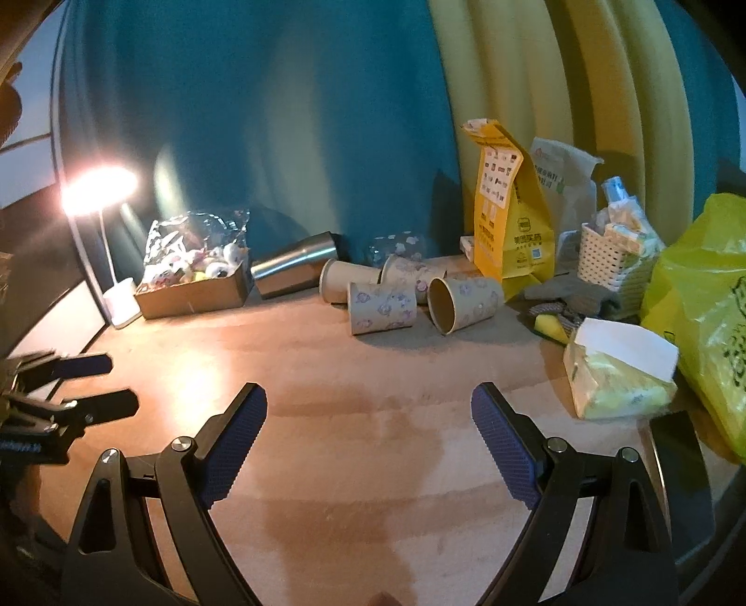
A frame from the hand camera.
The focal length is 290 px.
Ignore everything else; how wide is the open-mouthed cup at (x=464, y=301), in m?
Around 0.062 m
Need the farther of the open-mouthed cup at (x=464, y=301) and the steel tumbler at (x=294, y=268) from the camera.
The steel tumbler
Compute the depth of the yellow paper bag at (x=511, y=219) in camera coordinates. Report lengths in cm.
Around 33.2 cm
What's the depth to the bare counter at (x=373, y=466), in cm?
Around 21.2 cm
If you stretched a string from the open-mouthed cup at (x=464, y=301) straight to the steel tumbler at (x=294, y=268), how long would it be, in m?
Around 0.283 m
